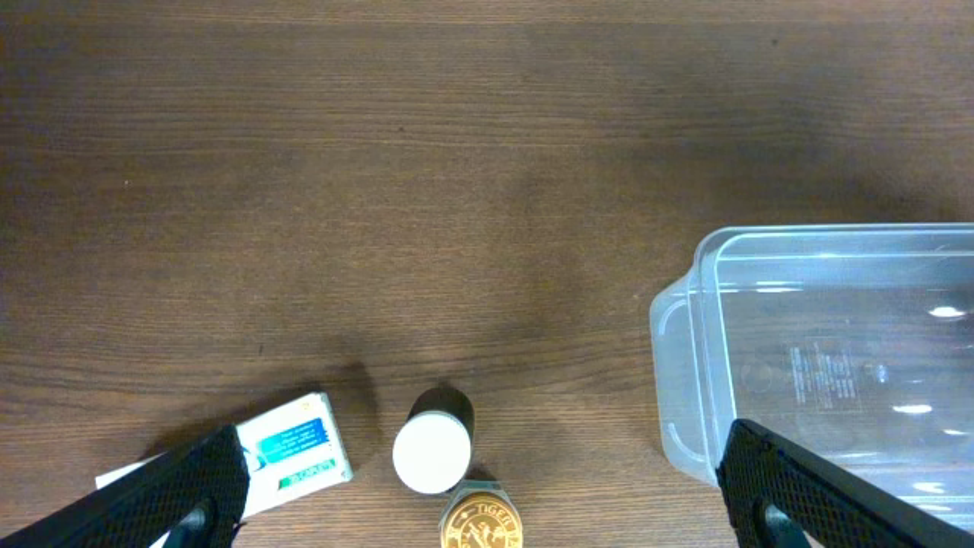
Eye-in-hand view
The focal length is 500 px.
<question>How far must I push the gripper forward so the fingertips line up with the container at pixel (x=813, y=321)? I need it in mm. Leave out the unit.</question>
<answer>207</answer>
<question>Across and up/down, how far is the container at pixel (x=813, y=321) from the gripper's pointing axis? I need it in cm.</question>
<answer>21.5 to the right and 9.8 down</answer>
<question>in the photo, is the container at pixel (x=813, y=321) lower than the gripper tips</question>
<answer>no</answer>
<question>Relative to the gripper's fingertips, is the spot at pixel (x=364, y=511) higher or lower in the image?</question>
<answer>lower</answer>
